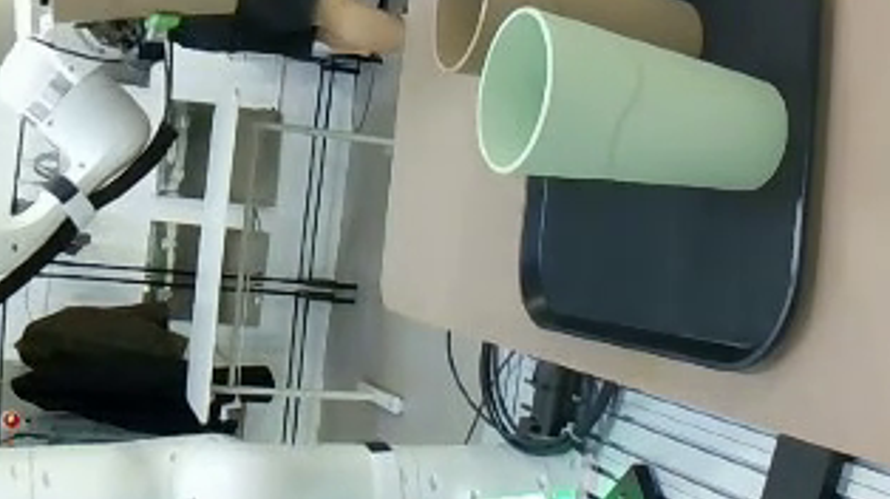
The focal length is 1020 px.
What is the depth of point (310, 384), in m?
4.55
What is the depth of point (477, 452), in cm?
107.5
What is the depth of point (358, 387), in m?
4.18
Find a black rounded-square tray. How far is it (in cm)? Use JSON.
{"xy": [684, 273], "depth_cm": 63.1}
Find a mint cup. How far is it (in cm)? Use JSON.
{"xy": [596, 103], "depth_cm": 48.5}
